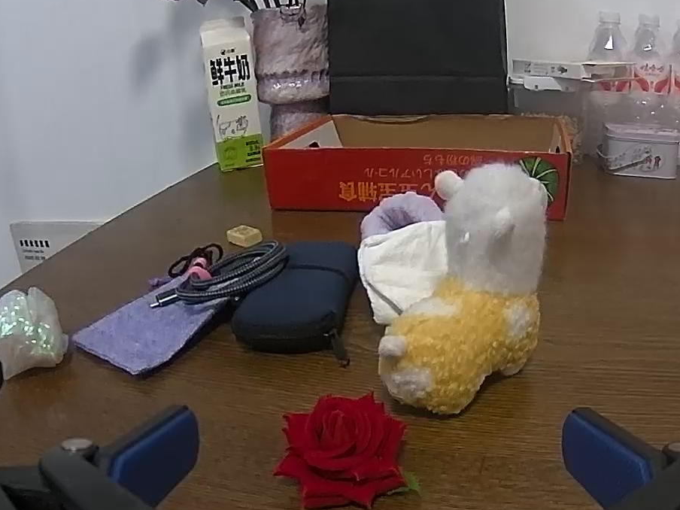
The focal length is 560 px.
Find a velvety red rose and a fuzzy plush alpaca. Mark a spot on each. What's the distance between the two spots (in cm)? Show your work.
Velvety red rose: at (341, 450), depth: about 23.0 cm
Fuzzy plush alpaca: at (475, 298), depth: about 28.4 cm
Offset across the image: about 9.0 cm
Depth offset = 28.4 - 23.0 = 5.4 cm
Straight-line distance = sqrt(offset across the image^2 + depth offset^2) = sqrt(9.0^2 + 5.4^2) = 10.5 cm
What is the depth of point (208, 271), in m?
0.427
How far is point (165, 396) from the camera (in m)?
0.312
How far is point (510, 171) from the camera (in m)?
0.275
